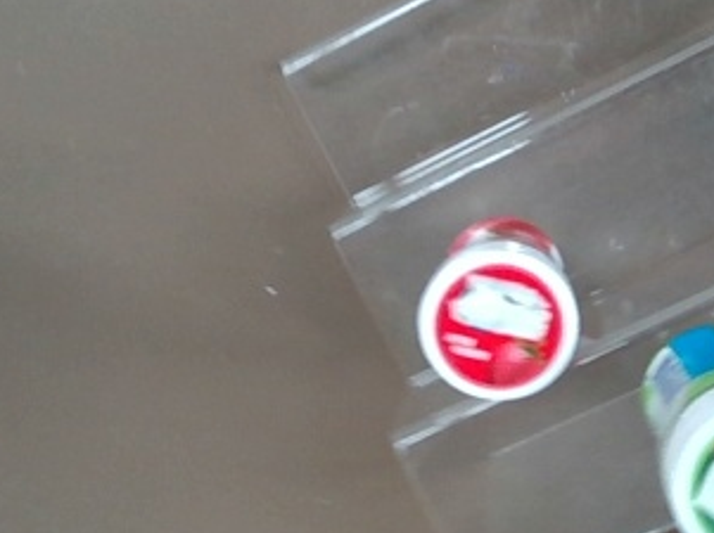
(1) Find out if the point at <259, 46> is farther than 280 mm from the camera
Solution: yes
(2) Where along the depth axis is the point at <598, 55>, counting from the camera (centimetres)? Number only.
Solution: 45
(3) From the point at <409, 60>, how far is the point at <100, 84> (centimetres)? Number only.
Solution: 16
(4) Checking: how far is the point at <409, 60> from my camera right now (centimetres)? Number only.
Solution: 47
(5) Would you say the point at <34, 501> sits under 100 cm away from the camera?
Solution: yes
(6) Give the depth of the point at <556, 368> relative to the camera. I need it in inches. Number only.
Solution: 12
